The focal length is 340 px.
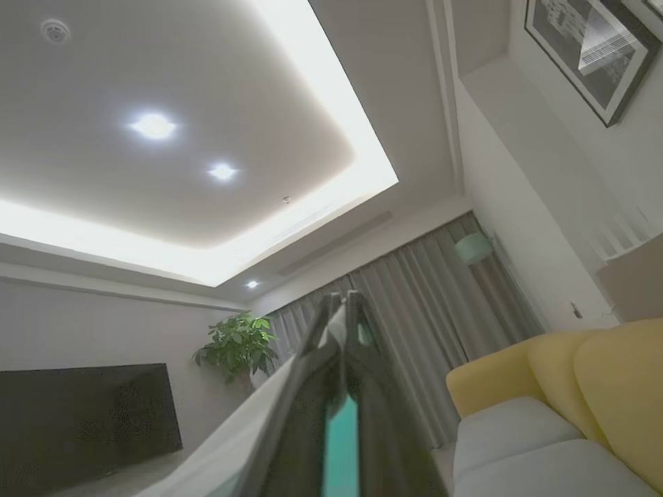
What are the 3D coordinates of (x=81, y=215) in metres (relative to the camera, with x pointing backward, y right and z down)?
(-2.483, -1.800, -0.234)

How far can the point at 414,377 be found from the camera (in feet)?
11.170

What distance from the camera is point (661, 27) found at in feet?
2.986

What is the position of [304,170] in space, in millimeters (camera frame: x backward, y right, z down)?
(-2884, -223, -635)

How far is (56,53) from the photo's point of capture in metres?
1.599

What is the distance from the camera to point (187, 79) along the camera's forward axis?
1.911 metres

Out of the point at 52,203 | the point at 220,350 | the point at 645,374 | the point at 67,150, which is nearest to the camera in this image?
the point at 645,374

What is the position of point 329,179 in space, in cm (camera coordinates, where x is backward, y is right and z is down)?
(-309.2, -1.9, -60.4)

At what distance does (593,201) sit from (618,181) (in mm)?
127

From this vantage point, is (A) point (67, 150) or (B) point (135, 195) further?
(B) point (135, 195)

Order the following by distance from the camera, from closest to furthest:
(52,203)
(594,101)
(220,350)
1. (594,101)
2. (52,203)
3. (220,350)

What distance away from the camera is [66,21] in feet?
4.950

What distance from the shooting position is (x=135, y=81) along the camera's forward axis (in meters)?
1.830

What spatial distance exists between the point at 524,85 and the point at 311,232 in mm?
2173

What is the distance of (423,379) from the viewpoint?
3.410 metres

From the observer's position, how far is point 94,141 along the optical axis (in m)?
2.031

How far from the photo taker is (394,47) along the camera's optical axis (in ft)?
6.594

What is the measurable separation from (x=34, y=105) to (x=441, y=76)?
2273 mm

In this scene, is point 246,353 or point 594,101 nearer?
point 594,101

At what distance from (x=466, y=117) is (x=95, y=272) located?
3.117 m

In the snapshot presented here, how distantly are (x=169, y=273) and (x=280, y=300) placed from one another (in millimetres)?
1456

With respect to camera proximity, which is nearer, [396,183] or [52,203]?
[52,203]

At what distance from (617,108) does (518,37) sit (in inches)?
31.01
